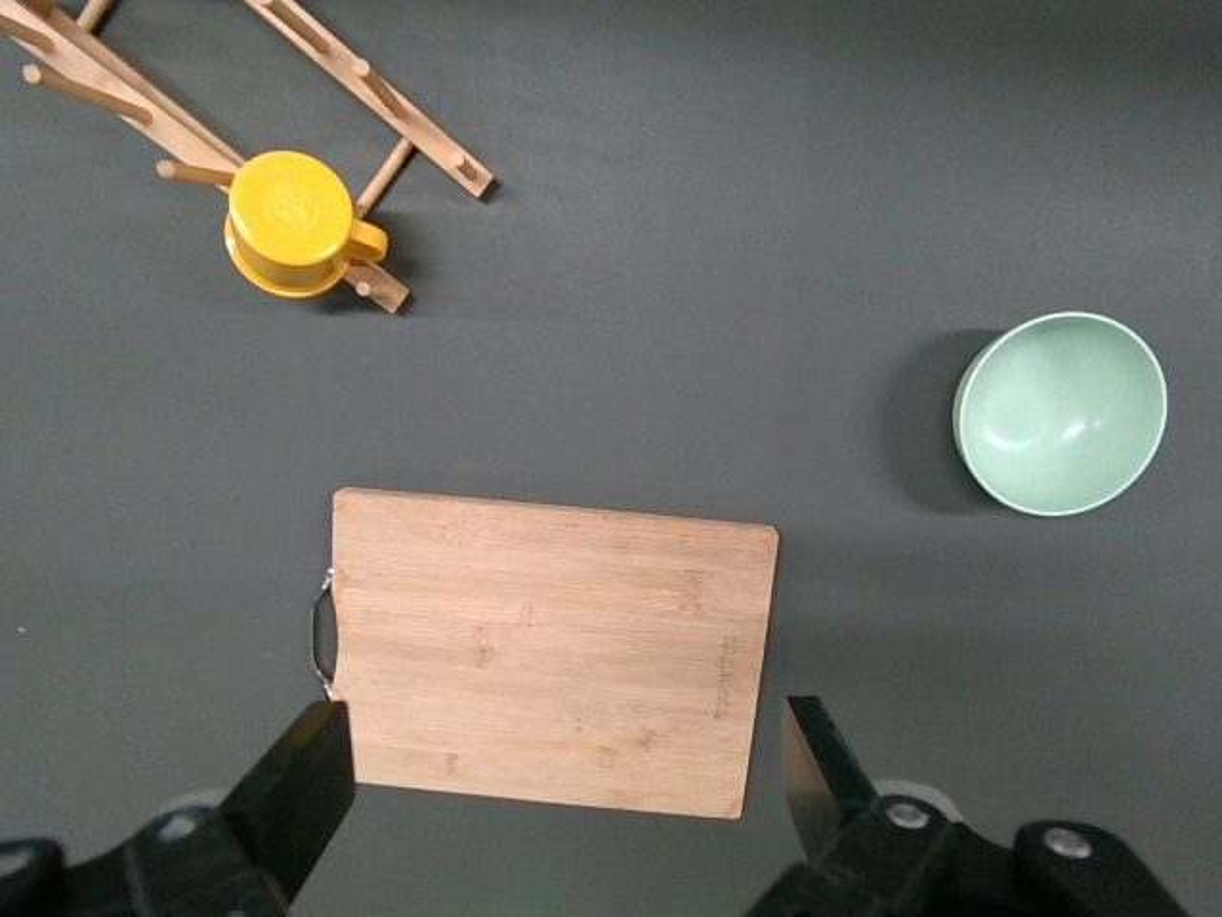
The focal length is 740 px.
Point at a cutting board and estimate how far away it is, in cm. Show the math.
Position in the image: (545, 654)
Edge pixels: (339, 634), (761, 673)
Apparent size = sqrt((761 - 339)^2 + (673 - 634)^2) = 424 px
Actual size: about 32.6 cm
Depth = focal length * actual size / apparent size = 740 * 32.6 / 424 = 56.9 cm
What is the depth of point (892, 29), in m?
0.498
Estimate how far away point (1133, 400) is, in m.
0.497
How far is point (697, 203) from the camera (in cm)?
52.0
